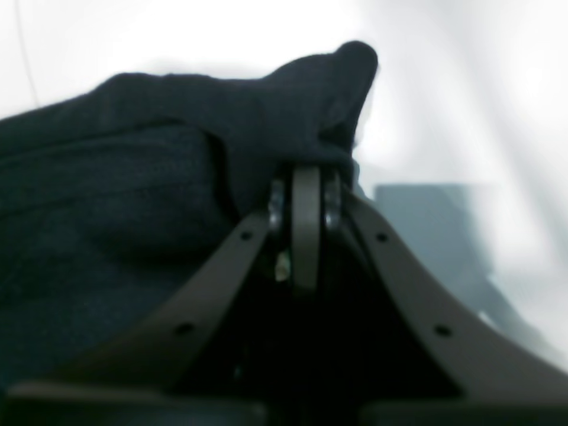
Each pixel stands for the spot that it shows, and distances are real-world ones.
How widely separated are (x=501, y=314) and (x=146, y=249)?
140mm

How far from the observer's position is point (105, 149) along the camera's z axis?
0.13 meters

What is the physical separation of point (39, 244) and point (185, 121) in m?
0.08

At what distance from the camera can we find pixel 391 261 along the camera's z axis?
0.07 metres

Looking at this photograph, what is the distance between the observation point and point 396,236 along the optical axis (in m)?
0.08

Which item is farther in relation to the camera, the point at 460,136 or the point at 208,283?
the point at 460,136

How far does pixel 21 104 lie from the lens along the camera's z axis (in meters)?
0.16

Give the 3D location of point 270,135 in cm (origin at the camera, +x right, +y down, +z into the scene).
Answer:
(-0.4, -2.7, 11.1)

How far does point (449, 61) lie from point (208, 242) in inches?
4.22

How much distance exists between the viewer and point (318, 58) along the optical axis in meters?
0.11

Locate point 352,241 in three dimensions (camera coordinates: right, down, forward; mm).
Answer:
(19, 8, 86)

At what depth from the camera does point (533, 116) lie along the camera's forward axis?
0.327 ft

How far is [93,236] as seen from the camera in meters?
0.14

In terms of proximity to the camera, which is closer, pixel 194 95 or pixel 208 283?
pixel 208 283

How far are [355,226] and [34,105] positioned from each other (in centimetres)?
15.5

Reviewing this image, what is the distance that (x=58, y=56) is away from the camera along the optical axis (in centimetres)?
14.6

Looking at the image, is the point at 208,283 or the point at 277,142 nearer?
the point at 208,283

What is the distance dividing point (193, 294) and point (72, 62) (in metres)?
0.13

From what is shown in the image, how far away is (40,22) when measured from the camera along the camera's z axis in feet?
0.47

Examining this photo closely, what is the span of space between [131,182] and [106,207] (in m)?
0.01

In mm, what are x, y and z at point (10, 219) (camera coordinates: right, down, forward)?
(-112, 3, 142)
